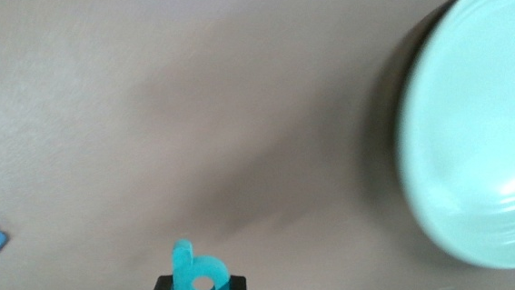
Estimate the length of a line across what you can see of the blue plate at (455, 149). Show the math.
Actual span ~ 15.4 cm
Edges: (455, 3), (455, 255)
Span in pixels = 255 - 3 = 252 px
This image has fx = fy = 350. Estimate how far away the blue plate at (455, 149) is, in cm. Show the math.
Distance from the camera = focal length * actual span / span in pixels = 350 * 15.4 / 252 = 21.4 cm
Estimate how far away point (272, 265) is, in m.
0.239
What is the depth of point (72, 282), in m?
0.222
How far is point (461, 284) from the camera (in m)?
0.265
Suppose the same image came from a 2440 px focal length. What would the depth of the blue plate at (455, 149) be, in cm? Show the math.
Distance from the camera = focal length * actual span / span in pixels = 2440 * 15.4 / 252 = 149.1 cm
